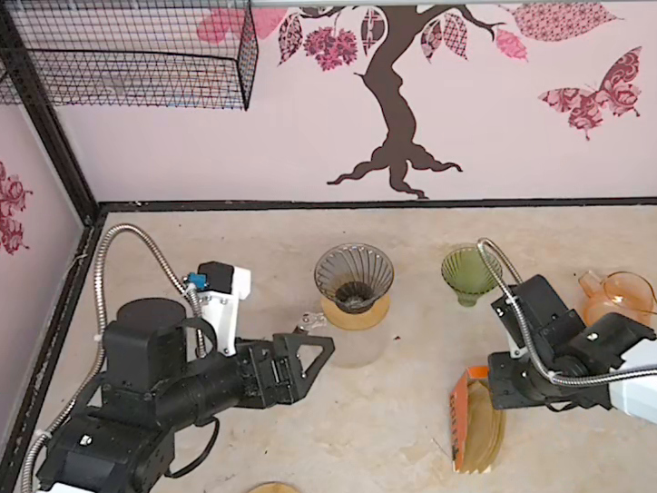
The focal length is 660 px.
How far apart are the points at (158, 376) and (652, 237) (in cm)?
95.2
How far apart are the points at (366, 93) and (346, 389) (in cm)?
49.4
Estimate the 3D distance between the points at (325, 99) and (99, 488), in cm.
76.8
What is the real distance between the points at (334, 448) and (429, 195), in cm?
53.7
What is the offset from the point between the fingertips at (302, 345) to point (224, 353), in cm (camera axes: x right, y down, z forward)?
-6.7, -0.2, -8.4
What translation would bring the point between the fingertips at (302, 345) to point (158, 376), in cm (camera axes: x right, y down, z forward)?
-10.1, 0.5, -17.6
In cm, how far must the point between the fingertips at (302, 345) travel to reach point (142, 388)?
21.9
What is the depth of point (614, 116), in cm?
116.5
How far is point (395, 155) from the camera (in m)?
1.207
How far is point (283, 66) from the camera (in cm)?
105.6
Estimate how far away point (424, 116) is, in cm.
115.0
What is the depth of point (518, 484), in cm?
91.2
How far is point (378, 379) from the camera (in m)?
1.005
